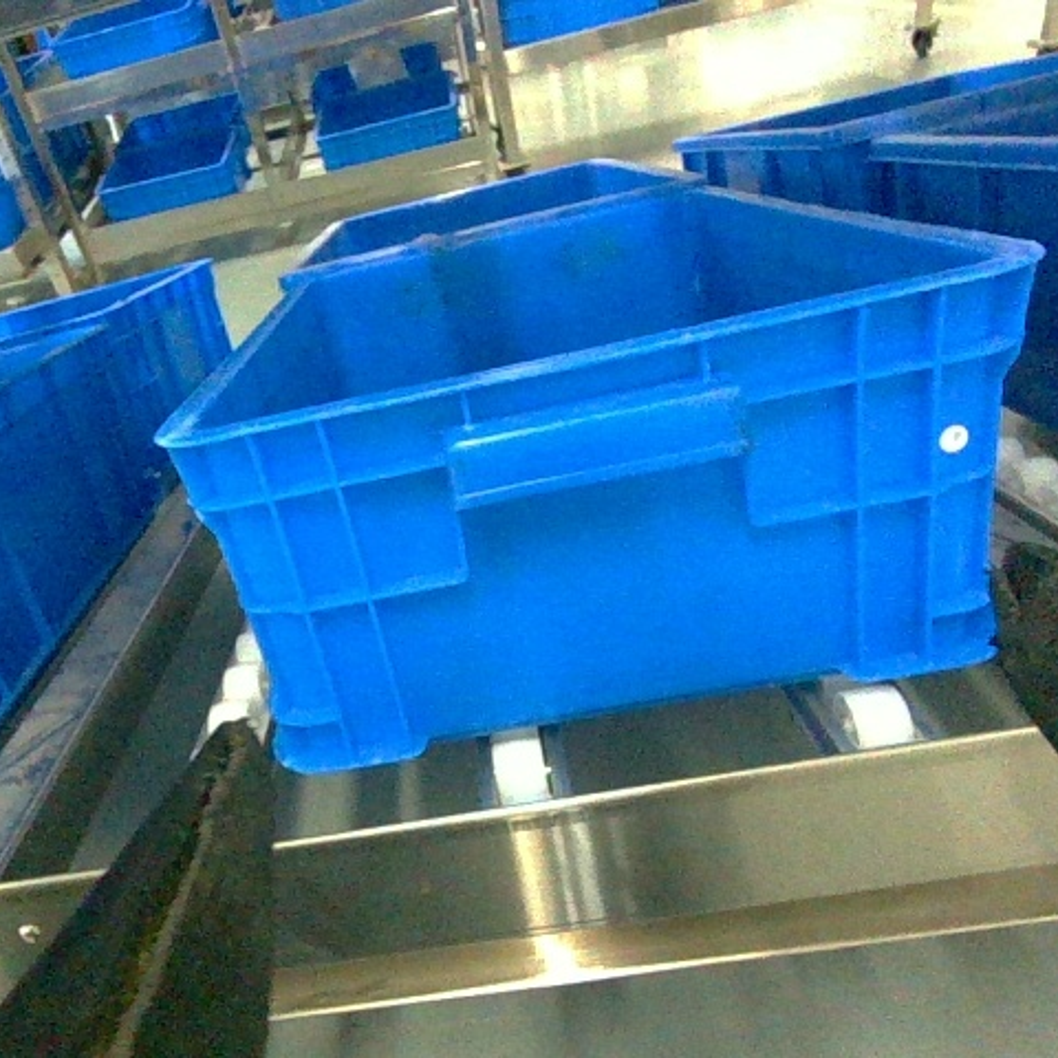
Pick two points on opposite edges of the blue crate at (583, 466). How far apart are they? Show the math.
True size ≈ 29.8 cm
Endpoints: (212, 529), (997, 398)
Size in pixels = √((997 − 212)² + (529 − 398)²) = 796 px
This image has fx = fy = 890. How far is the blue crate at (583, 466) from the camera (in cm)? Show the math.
Depth = focal length × true size / size in pixels = 890 × 29.8 / 796 = 33.3 cm
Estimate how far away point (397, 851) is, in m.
0.34
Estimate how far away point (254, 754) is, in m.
0.09
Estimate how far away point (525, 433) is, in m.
0.31
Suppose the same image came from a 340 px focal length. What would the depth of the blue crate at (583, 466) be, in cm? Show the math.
Depth = focal length × true size / size in pixels = 340 × 29.8 / 796 = 12.7 cm
